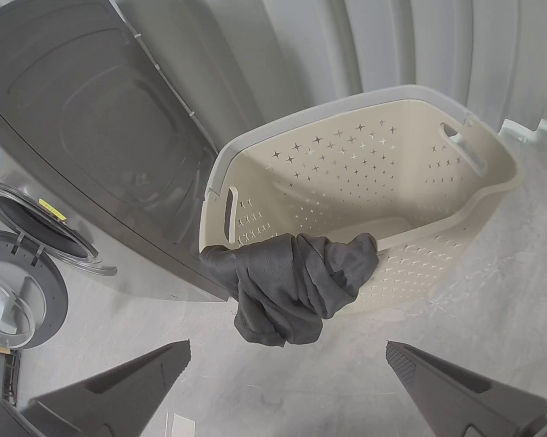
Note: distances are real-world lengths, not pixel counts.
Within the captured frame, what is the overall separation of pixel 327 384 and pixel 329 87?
2.605 feet

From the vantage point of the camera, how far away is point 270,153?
386 millimetres

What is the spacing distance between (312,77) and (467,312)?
2.476ft

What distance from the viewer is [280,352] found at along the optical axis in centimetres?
43.9

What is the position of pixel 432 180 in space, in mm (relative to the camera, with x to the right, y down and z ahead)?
(301, -79, 336)

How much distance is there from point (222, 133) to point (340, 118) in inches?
19.25

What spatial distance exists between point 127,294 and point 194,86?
33.76 inches

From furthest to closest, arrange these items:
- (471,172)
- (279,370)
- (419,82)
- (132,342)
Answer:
(132,342), (419,82), (279,370), (471,172)

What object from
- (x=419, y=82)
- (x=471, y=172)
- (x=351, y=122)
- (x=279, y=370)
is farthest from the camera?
(x=419, y=82)

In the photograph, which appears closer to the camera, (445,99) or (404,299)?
(445,99)

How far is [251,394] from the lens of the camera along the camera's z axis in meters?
0.397

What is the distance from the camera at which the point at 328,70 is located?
53.3cm

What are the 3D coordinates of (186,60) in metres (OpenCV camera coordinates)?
(-0.266, -0.484, 0.531)

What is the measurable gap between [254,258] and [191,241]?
330 mm

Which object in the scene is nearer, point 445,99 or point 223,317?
point 445,99

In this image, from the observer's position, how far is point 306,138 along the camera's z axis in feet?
1.200

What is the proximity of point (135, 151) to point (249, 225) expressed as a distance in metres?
0.268

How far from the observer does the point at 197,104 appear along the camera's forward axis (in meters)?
0.612

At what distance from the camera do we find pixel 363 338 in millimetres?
389

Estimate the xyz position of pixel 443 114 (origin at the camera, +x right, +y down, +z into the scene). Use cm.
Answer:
(25.5, -16.7, 24.6)

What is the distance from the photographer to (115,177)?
315 mm

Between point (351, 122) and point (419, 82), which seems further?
point (419, 82)

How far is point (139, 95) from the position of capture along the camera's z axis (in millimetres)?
370
